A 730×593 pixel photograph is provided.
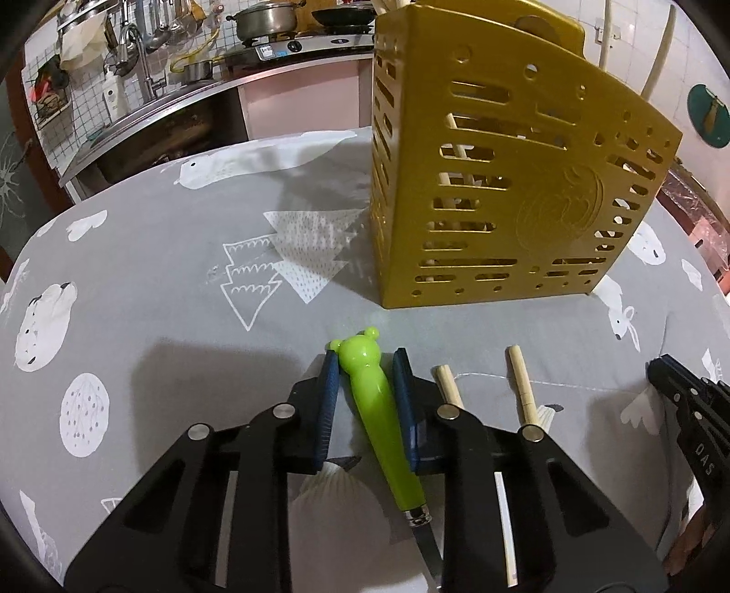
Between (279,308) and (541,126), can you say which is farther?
(279,308)

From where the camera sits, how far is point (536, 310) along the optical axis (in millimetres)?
140

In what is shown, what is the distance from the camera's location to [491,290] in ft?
0.44

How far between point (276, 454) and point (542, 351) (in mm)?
132

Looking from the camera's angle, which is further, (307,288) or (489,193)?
(307,288)

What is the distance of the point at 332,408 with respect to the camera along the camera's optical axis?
96mm

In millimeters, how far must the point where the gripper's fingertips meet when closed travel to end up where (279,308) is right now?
51

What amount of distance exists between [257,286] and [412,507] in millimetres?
130

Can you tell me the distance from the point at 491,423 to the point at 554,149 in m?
0.11

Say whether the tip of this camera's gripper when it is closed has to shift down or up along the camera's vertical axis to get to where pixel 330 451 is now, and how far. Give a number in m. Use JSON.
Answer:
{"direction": "down", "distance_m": 0.030}

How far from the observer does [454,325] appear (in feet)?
0.44

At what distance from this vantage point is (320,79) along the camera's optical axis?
0.84 metres

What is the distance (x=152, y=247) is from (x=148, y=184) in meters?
0.12

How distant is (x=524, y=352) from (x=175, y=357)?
0.18 meters

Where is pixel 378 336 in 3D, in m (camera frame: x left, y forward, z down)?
(-0.006, 0.127, 0.021)

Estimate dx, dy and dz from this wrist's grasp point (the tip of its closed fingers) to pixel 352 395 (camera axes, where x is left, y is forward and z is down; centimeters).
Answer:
(0.5, -1.6, 1.0)

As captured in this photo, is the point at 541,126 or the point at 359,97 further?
the point at 359,97

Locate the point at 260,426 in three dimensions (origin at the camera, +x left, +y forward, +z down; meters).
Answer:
(0.030, 0.070, 0.038)

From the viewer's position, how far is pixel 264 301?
141 millimetres

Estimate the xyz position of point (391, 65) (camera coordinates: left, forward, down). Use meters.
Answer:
(-0.008, 0.070, -0.073)

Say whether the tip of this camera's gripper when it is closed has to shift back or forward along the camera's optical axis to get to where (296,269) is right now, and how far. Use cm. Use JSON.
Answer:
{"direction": "forward", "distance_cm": 2.3}

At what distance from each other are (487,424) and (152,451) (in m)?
0.16

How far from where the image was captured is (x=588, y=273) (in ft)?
0.43

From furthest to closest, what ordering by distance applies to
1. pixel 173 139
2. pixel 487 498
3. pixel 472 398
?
1. pixel 173 139
2. pixel 472 398
3. pixel 487 498

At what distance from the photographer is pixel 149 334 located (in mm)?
126

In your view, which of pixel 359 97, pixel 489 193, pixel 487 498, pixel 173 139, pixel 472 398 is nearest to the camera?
pixel 487 498

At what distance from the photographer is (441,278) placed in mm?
126
